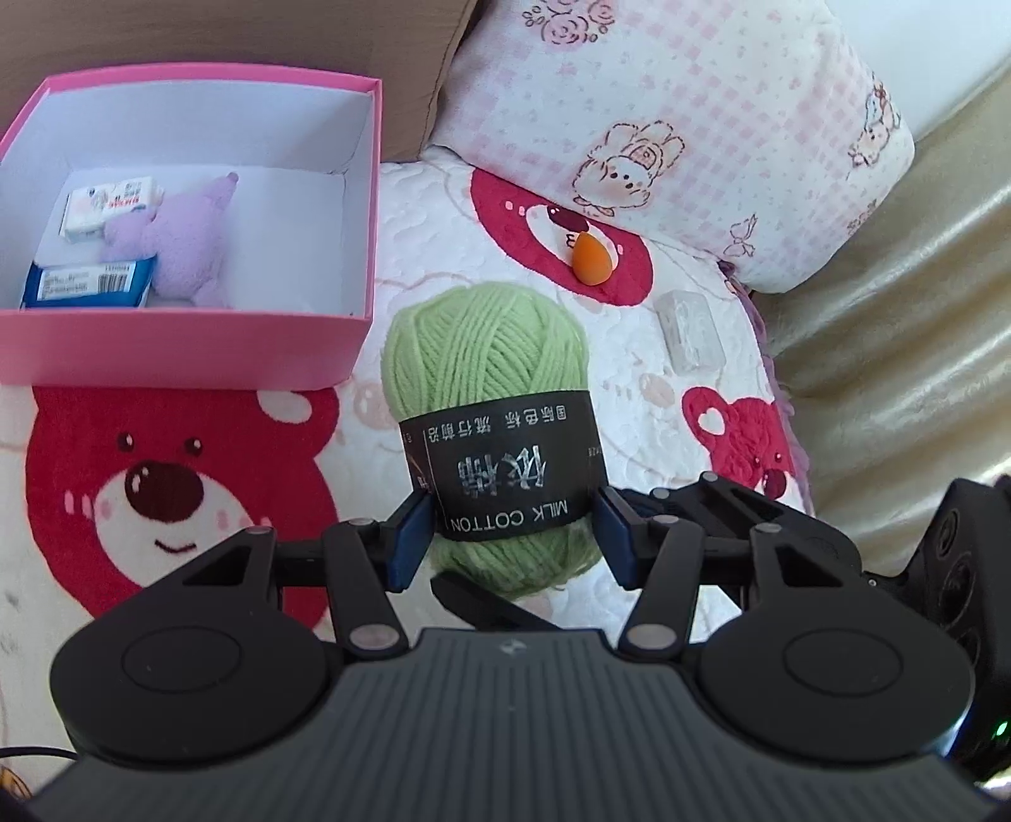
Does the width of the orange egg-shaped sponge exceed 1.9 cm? Yep
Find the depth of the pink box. About 30.3 cm
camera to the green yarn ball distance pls About 13.9 cm
